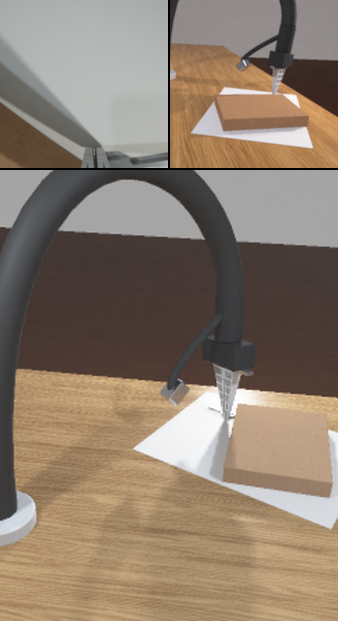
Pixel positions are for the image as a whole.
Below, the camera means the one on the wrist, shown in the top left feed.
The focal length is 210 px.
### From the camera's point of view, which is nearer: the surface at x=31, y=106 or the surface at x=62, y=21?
surface at x=62, y=21

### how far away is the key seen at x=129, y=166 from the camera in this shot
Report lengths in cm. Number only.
12.7

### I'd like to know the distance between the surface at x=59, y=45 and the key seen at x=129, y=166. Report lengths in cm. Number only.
8.9

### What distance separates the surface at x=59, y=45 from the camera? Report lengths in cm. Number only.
8.7

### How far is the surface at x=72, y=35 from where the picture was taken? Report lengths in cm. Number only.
8.4

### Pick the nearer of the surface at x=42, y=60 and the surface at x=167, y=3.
surface at x=167, y=3

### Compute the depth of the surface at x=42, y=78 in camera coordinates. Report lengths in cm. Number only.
9.8

